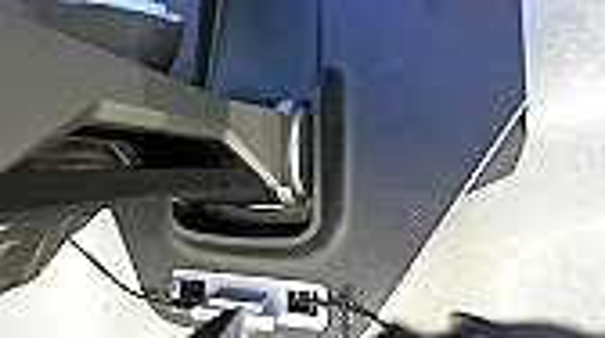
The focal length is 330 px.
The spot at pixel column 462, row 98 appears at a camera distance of 35.7 centimetres.
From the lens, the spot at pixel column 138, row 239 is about 46.2 centimetres away.
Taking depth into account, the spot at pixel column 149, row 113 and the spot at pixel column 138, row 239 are 34.9 centimetres apart.
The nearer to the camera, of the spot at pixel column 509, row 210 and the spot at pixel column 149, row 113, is the spot at pixel column 149, row 113.
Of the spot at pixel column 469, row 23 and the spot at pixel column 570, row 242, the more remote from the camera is the spot at pixel column 570, row 242.
